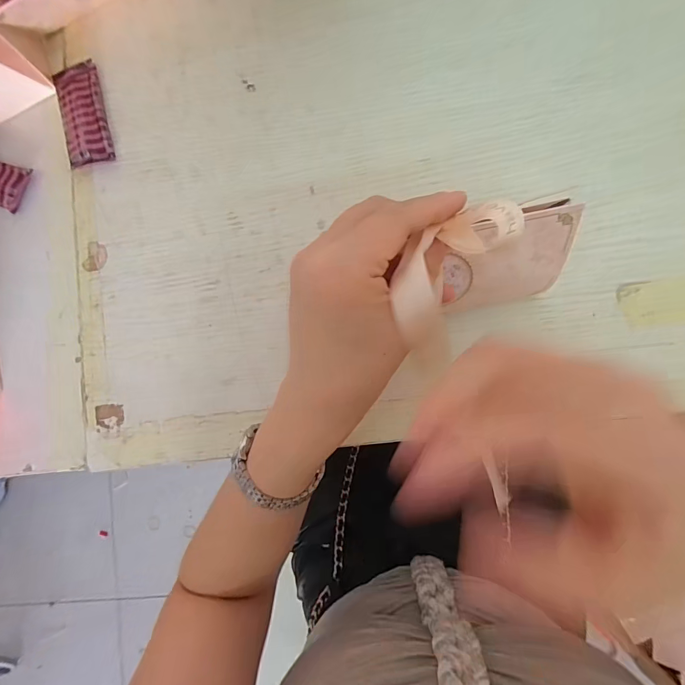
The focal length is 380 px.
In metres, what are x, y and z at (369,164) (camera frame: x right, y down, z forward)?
(0.022, -0.145, 0.313)

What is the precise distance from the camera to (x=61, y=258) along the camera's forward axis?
342 mm

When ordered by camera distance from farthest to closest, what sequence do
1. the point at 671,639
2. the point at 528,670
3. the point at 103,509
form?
the point at 103,509, the point at 671,639, the point at 528,670

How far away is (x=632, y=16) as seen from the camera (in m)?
0.30

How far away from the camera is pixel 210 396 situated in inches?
12.41

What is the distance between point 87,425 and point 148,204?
0.643 ft

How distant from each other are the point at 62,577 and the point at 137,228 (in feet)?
4.05

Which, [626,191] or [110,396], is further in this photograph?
[110,396]

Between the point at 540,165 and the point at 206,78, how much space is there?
290 millimetres

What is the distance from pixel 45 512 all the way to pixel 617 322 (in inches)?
54.93

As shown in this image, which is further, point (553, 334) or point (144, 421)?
point (144, 421)

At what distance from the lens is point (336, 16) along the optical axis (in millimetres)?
324

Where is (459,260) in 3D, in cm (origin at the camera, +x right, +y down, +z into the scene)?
(7.0, -4.9, 23.2)

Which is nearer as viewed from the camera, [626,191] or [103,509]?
[626,191]

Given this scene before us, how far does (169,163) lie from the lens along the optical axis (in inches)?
13.20

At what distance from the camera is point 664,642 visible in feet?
2.03

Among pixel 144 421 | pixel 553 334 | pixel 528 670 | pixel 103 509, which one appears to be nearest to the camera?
pixel 528 670

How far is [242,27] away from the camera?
13.24 inches

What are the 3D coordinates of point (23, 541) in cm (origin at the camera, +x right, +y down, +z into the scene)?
(-91.2, 56.8, 110.0)

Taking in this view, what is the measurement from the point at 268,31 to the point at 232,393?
12.30 inches

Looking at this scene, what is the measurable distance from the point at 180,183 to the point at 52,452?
0.26 metres

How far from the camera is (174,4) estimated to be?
0.35 m

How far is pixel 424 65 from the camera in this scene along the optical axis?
12.29 inches
